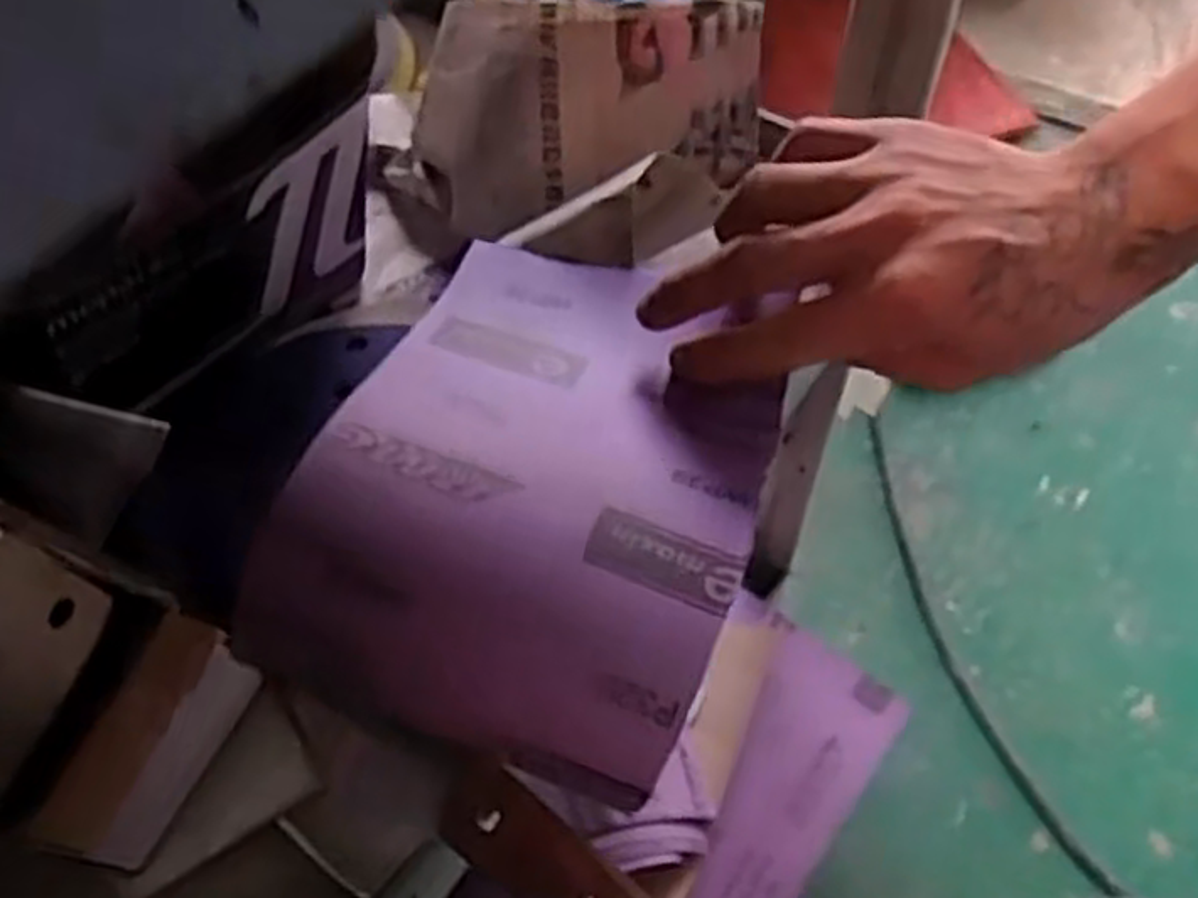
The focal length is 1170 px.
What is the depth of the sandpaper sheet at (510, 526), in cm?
39.9
